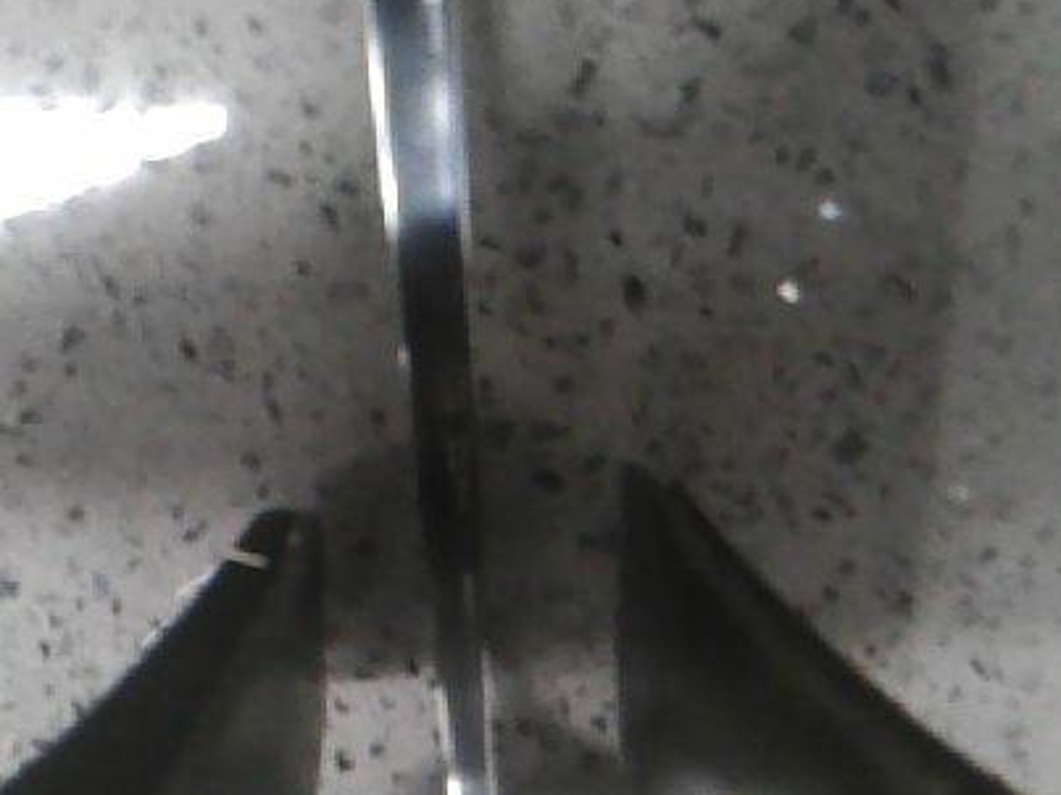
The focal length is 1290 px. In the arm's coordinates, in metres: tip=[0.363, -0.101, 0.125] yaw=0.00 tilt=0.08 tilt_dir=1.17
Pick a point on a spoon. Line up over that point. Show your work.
Spoon: pixel (425, 256)
Where the gripper would land: (483, 542)
Gap right in the picture ≈ -0.004 m
Gap up in the picture ≈ 0.030 m
Picture right, in the arm's axes = (cos(yaw), sin(yaw)) = (cos(0.00), sin(0.00)) = (1.000, 0.000)
Picture up, in the arm's axes = (-sin(yaw), cos(yaw)) = (0.000, 1.000)
Move = gap right * picture right + gap up * picture up = -0.004 * (1.000, 0.000) + 0.030 * (0.000, 1.000) = (-0.004, 0.030) m
Goal = tip + move = (0.363, -0.101) + (-0.004, 0.030) = (0.359, -0.071) m
Length of the move = sqrt((-0.004)^2 + 0.030^2) = 0.030 m
Lined up before the move (within 0.02 m)? 0.030 >= 0.02, so no
